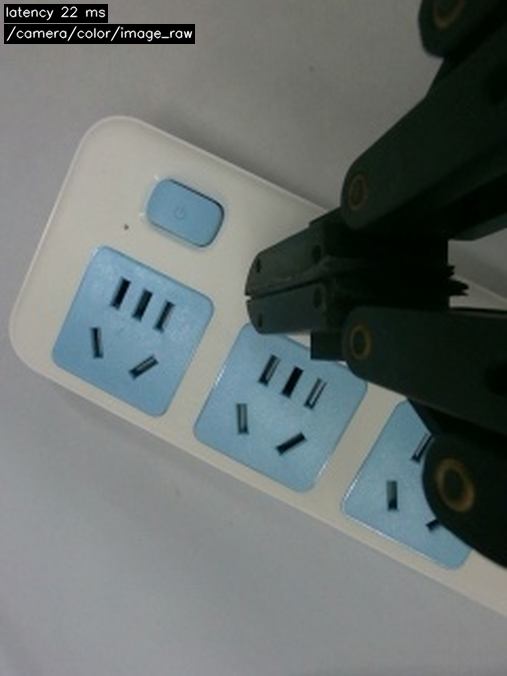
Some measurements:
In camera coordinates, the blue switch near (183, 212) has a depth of 0.112 meters.
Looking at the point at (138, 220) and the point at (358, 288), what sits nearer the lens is the point at (358, 288).
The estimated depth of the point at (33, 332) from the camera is 0.122 meters.
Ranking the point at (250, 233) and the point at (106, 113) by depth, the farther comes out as the point at (106, 113).
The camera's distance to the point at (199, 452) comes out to 0.120 meters.
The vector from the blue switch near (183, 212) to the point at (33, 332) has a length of 0.052 meters.
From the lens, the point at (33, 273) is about 0.120 meters away.
